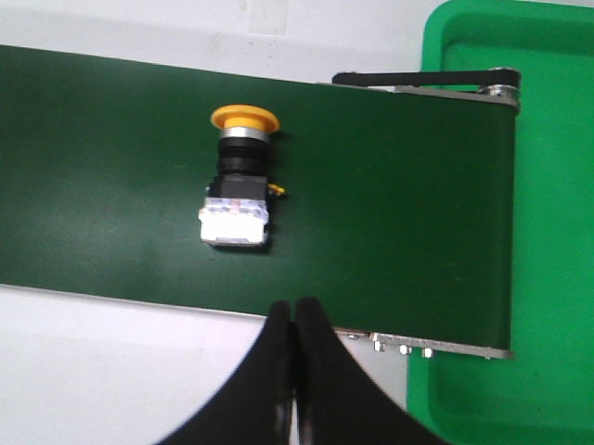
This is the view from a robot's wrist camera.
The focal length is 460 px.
I wonder if point (591,368) is further away from the camera than point (53,188). -> yes
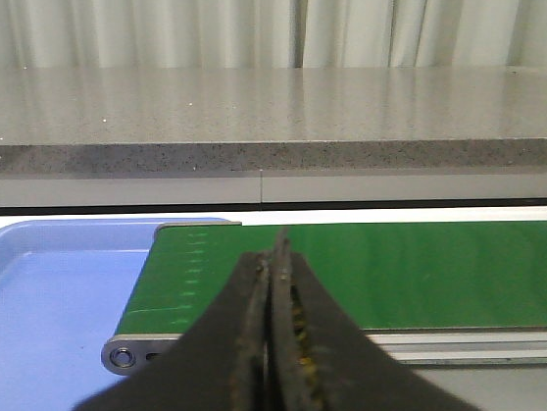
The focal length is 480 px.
I wonder if point (124,147) is further away from the camera than point (497,245). -> yes
